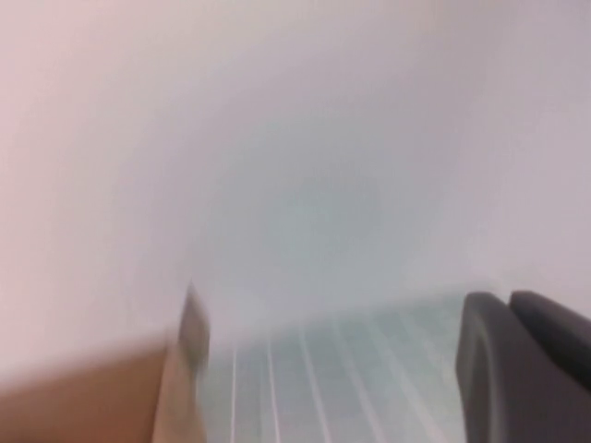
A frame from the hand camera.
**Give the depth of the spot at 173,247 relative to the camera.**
51.6 cm

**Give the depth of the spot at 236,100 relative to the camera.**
46.7 cm

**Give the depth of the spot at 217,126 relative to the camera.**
47.5 cm

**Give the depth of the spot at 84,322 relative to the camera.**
53.5 cm

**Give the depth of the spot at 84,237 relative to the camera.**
50.3 cm

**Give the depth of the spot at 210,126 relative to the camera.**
47.4 cm

